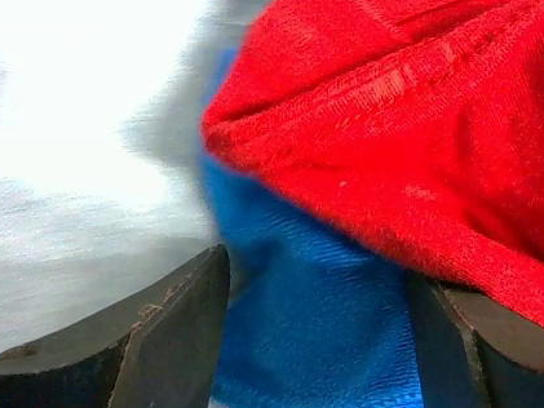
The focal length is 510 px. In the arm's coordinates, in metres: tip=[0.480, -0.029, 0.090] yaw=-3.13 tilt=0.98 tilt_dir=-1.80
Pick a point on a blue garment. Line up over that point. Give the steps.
Blue garment: pixel (317, 362)
Spot straight below the gripper: (315, 261)
Offset right in the picture ≈ -0.005 m
Offset up in the picture ≈ -0.025 m
Picture right, in the arm's axes = (cos(yaw), sin(yaw)) = (cos(-3.13), sin(-3.13)) = (-1.000, -0.012)
Picture up, in the arm's axes = (-sin(yaw), cos(yaw)) = (0.012, -1.000)
Move = offset right × picture right + offset up × picture up = -0.005 × (-1.000, -0.012) + (-0.025) × (0.012, -1.000) = (0.005, 0.025) m
Goal = tip + move = (0.480, -0.029) + (0.005, 0.025) = (0.485, -0.004) m
Length of the move = √(0.005² + 0.025²) = 0.025 m
Lined up before moving (within 0.02 m)? 0.025 ≥ 0.02, so no
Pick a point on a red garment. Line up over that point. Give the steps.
Red garment: pixel (504, 100)
Spot straight below the gripper: (315, 261)
Offset right in the picture ≈ 0.049 m
Offset up in the picture ≈ 0.045 m
Picture right, in the arm's axes = (cos(yaw), sin(yaw)) = (cos(-3.13), sin(-3.13)) = (-1.000, -0.012)
Picture up, in the arm's axes = (-sin(yaw), cos(yaw)) = (0.012, -1.000)
Move = offset right × picture right + offset up × picture up = 0.049 × (-1.000, -0.012) + 0.045 × (0.012, -1.000) = (-0.048, -0.046) m
Goal = tip + move = (0.480, -0.029) + (-0.048, -0.046) = (0.432, -0.075) m
Length of the move = √((-0.048)² + (-0.046)²) = 0.066 m
Lined up before moving (within 0.02 m)? 0.066 ≥ 0.02, so no
